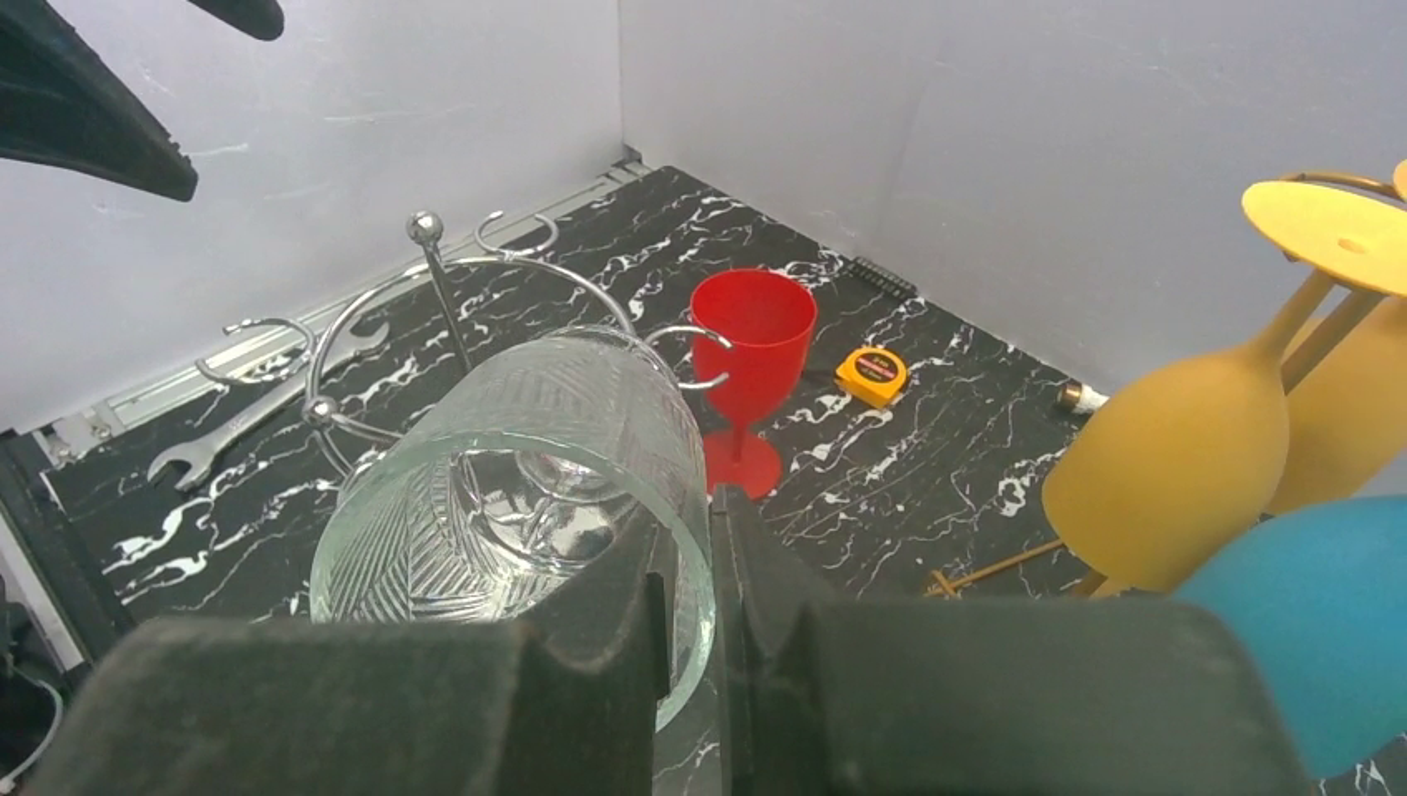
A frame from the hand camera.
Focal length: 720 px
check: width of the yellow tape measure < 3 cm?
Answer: no
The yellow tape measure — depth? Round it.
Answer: 66 cm
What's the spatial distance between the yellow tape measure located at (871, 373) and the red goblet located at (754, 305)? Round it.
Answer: 19 cm
